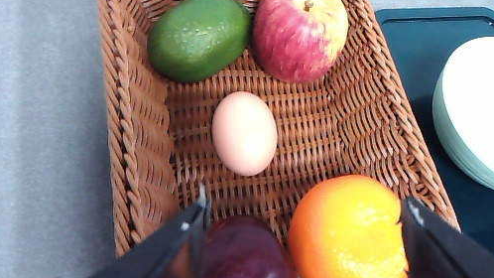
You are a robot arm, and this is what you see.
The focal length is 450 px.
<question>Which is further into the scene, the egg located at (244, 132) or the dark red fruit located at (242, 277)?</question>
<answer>The egg.</answer>
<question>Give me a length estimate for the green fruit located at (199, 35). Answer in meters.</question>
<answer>0.078 meters.</answer>
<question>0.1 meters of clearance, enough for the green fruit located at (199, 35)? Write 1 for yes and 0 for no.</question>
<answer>1</answer>
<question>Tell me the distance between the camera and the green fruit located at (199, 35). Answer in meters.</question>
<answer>0.306 meters.</answer>
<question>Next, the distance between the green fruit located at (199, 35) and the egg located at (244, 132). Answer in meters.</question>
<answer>0.073 meters.</answer>
